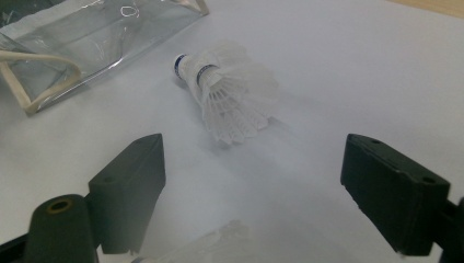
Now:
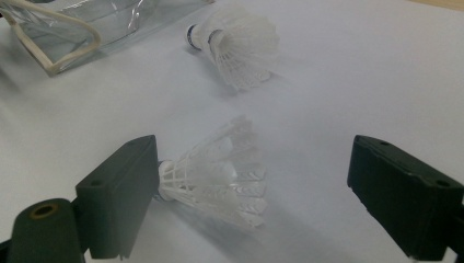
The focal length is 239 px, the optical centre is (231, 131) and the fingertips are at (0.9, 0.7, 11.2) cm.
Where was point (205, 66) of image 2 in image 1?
[195, 105]
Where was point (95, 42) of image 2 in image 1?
[75, 74]
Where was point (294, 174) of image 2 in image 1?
out of view
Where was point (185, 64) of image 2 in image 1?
[173, 100]
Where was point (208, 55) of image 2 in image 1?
[195, 96]
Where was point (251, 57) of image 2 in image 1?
[246, 98]
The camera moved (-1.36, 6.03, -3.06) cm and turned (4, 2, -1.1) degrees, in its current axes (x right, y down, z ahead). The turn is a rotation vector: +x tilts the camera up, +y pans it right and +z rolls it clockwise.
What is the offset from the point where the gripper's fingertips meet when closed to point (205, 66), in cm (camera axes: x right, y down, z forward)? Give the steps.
Match in image 1: (195, 105)
Lens distortion: small
With the camera's turn undone = (195, 105) rotated by (-4, -2, 1.1) degrees = (187, 121)
Disparity in y = 121 − 66 = 55 px
Pixels from centre = 121 − 131 = -10 px
Depth = (focal length × move down − pixels from centre × move ahead) / disparity = (239 × 6.03 − (-10) × (-3.06)) / 55 = (1441.17 − 30.6) / 55 = 1410.57 / 55 = 25.6 cm
Right of the camera = (x − centre x) × depth / focal length = (205 − 231) × 25.6 / 239 = -2.8 cm
Down from the camera = (y − centre y) × depth / focal length = (66 − 131) × 25.6 / 239 = -7.0 cm
Offset = (right, down, depth) − fingertips = (-2.8, -7.0, 25.6) − (0.9, 0.7, 11.2) = (-3.7, -7.7, 14.4) cm
If I closed now, would that point be between the fingertips? no
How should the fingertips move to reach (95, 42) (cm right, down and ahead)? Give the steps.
Match in image 1: (75, 74)
Lens distortion: small
With the camera's turn undone = (75, 74) rotated by (-4, -2, 1.1) degrees = (66, 87)
Disparity in y = 87 − 42 = 45 px
Pixels from centre = 87 − 131 = -44 px
Depth = (focal length × move down − pixels from centre × move ahead) / disparity = (239 × 6.03 − (-44) × (-3.06)) / 45 = (1441.17 − 134.64) / 45 = 1306.53 / 45 = 29.0 cm
Right of the camera ≈ -16.7 cm
Down from the camera ≈ -10.9 cm
Offset = (right, down, depth) − fingertips = (-16.7, -10.9, 29.0) − (0.9, 0.7, 11.2) = (-17.6, -11.6, 17.8) cm
If I closed now, would that point be between the fingertips? no
